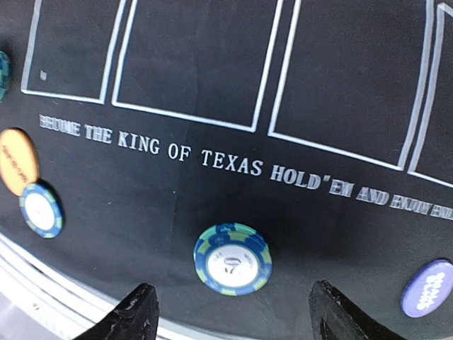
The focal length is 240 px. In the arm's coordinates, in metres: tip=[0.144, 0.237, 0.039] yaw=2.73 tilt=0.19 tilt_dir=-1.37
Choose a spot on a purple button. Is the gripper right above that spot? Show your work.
Purple button: pixel (419, 306)
Going straight down, the gripper lands at: (238, 263)
Error right in the picture ≈ 0.130 m
Error up in the picture ≈ -0.051 m
Picture right, in the arm's axes = (cos(yaw), sin(yaw)) = (cos(2.73), sin(2.73)) = (-0.916, 0.400)
Picture up, in the arm's axes = (-sin(yaw), cos(yaw)) = (-0.400, -0.916)
Move = error right × picture right + error up × picture up = 0.130 × (-0.916, 0.400) + (-0.051) × (-0.400, -0.916) = (-0.099, 0.099) m
Goal = tip + move = (0.144, 0.237) + (-0.099, 0.099) = (0.045, 0.336) m
Distance to move = √((-0.099)² + 0.099²) = 0.140 m
Lined up (within 0.02 m)? 0.140 ≥ 0.02, so no
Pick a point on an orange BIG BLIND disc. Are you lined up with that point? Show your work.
Orange BIG BLIND disc: pixel (23, 170)
Going straight down, the gripper lands at: (238, 263)
Error right in the picture ≈ -0.144 m
Error up in the picture ≈ 0.046 m
Picture right, in the arm's axes = (cos(yaw), sin(yaw)) = (cos(2.73), sin(2.73)) = (-0.916, 0.400)
Picture up, in the arm's axes = (-sin(yaw), cos(yaw)) = (-0.400, -0.916)
Move = error right × picture right + error up × picture up = -0.144 × (-0.916, 0.400) + 0.046 × (-0.400, -0.916) = (0.114, -0.100) m
Goal = tip + move = (0.144, 0.237) + (0.114, -0.100) = (0.258, 0.137) m
Distance to move = √(0.114² + (-0.100)²) = 0.152 m
Lined up (within 0.02 m)? 0.152 ≥ 0.02, so no
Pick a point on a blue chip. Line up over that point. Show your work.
Blue chip: pixel (39, 207)
Going straight down, the gripper lands at: (238, 263)
Error right in the picture ≈ -0.131 m
Error up in the picture ≈ 0.022 m
Picture right, in the arm's axes = (cos(yaw), sin(yaw)) = (cos(2.73), sin(2.73)) = (-0.916, 0.400)
Picture up, in the arm's axes = (-sin(yaw), cos(yaw)) = (-0.400, -0.916)
Move = error right × picture right + error up × picture up = -0.131 × (-0.916, 0.400) + 0.022 × (-0.400, -0.916) = (0.111, -0.073) m
Goal = tip + move = (0.144, 0.237) + (0.111, -0.073) = (0.255, 0.164) m
Distance to move = √(0.111² + (-0.073)²) = 0.133 m
Lined up already (within 0.02 m)? 0.133 ≥ 0.02, so no
